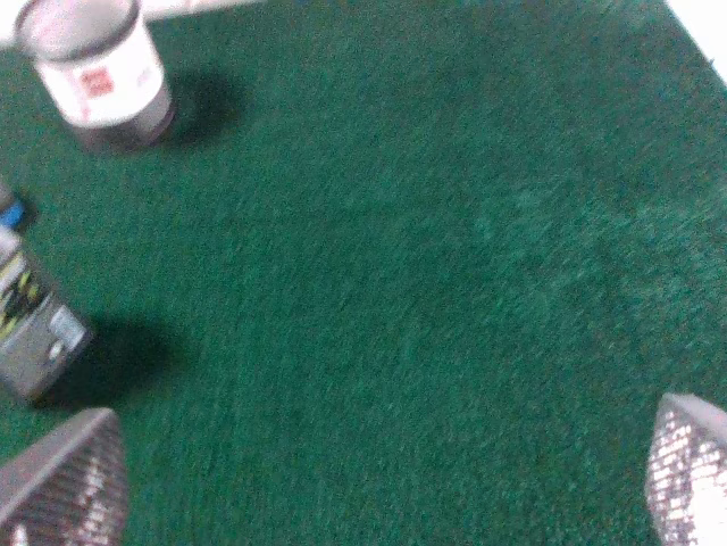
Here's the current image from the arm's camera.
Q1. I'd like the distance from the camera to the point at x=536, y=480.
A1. approximately 37.1 centimetres

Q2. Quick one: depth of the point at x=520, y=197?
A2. approximately 47.9 centimetres

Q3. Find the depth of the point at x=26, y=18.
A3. approximately 50.1 centimetres

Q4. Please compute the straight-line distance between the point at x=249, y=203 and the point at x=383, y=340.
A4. approximately 15.4 centimetres

